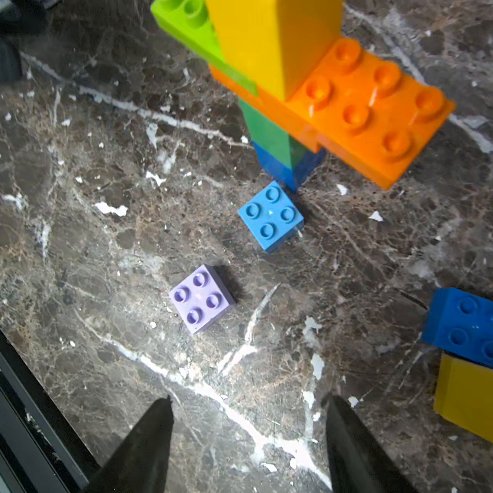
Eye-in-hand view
Operator: If the arm picks up objects in order from the left of the image to the right, which does it grab first, the large yellow plastic brick at (x=490, y=401) or the pale lilac brick at (x=202, y=300)?
Robot: the pale lilac brick
Operator: If the photo were rotated 90 degrees counterclockwise, would the large yellow plastic brick at (x=490, y=401) appear above or below the pale lilac brick at (x=202, y=300)?
Robot: above
Operator: If this image were a map with north pointing down, which of the large yellow plastic brick at (x=490, y=401) or the pale lilac brick at (x=202, y=300) would lie further north?
Robot: the large yellow plastic brick
